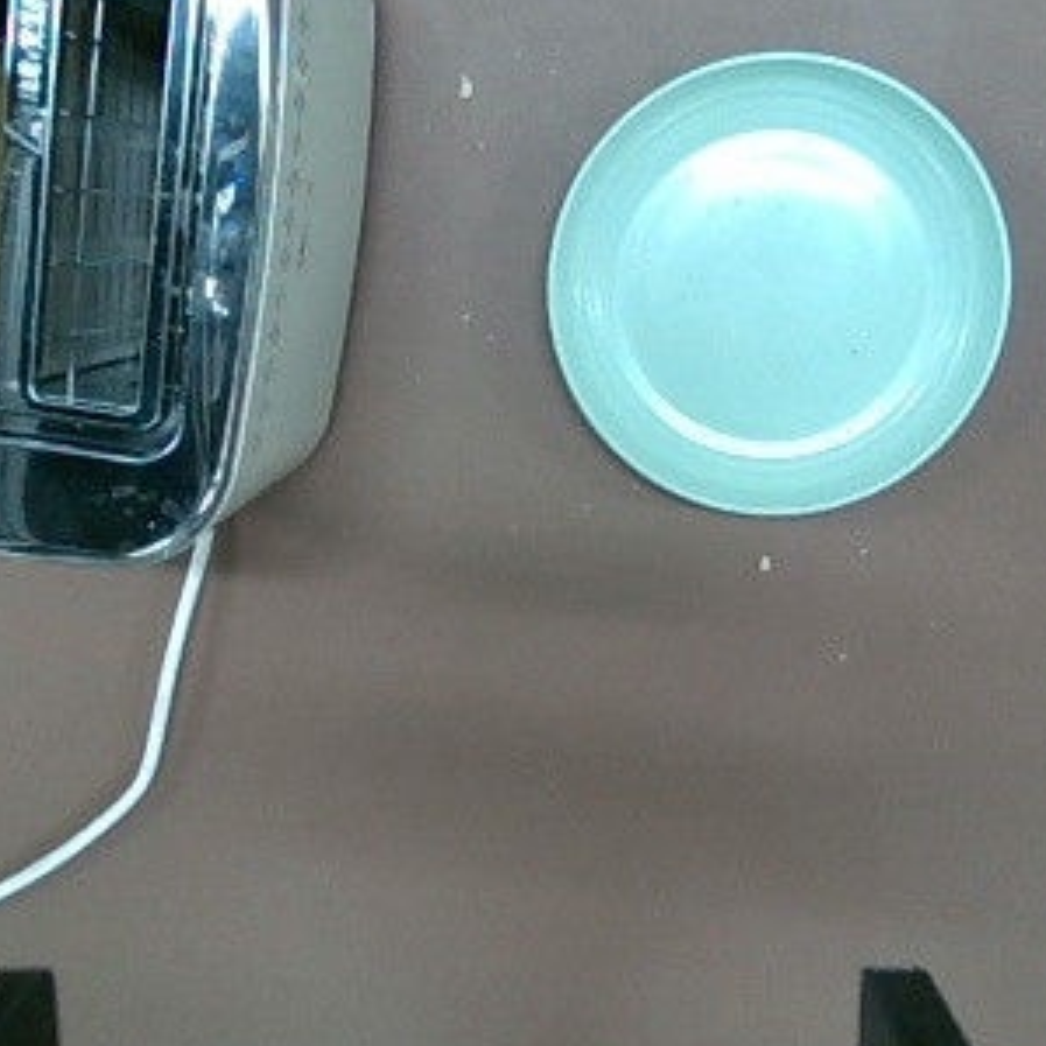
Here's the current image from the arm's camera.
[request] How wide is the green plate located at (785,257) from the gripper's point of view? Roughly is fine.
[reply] About 0.20 m, judging by the image.
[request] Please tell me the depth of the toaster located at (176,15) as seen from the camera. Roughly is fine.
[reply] I'd estimate 0.42 m.
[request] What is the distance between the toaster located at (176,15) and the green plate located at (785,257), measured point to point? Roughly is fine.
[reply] 0.29 m or so.
